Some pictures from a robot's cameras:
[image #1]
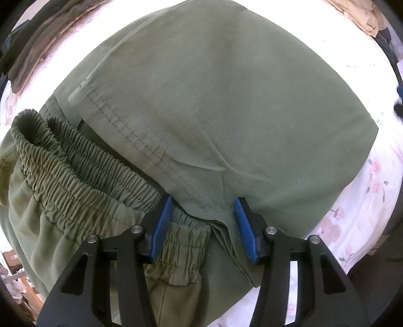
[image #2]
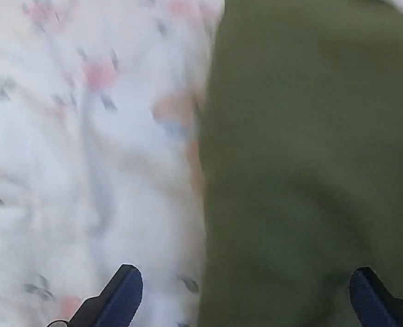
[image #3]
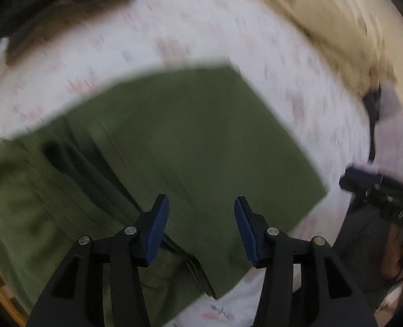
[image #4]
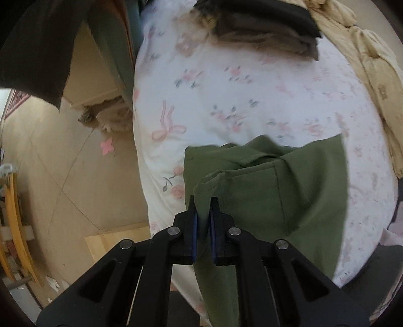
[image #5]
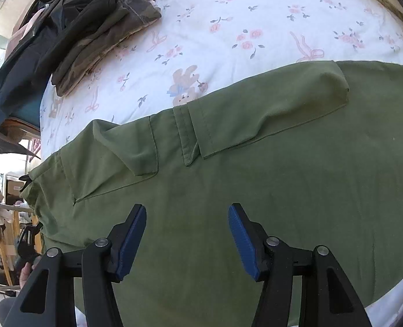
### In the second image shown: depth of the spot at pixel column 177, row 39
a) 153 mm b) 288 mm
a

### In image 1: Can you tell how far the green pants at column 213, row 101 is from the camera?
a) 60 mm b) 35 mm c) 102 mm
c

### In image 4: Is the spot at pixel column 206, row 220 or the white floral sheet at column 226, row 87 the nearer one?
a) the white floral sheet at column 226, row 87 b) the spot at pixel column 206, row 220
b

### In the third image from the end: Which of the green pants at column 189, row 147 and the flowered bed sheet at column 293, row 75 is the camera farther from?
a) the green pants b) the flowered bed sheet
b

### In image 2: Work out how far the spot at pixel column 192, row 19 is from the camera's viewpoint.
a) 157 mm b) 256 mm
a

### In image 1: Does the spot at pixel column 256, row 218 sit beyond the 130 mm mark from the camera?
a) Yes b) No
b

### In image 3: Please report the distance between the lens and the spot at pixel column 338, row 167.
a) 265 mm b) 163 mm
a

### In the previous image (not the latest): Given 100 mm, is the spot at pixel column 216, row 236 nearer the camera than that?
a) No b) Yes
b

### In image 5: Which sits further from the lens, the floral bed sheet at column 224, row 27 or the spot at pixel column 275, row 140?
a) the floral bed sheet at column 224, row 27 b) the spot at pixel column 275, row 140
a

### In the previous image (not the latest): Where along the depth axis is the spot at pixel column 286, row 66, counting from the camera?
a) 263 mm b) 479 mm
a

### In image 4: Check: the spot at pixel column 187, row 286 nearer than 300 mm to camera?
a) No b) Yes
b

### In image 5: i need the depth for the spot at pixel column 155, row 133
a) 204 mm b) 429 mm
a

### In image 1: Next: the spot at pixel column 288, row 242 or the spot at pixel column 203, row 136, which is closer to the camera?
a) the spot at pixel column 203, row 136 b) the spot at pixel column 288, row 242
b

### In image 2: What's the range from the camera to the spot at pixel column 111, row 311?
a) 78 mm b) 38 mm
a

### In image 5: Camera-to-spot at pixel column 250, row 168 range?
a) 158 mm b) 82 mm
a

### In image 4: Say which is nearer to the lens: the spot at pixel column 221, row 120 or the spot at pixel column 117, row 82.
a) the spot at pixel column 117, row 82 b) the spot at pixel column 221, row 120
b

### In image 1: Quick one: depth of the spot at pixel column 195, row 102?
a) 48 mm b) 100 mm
b

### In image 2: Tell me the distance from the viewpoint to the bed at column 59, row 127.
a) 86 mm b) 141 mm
b

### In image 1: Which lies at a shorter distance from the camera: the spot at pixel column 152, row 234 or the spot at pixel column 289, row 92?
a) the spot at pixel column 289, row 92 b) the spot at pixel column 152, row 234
b

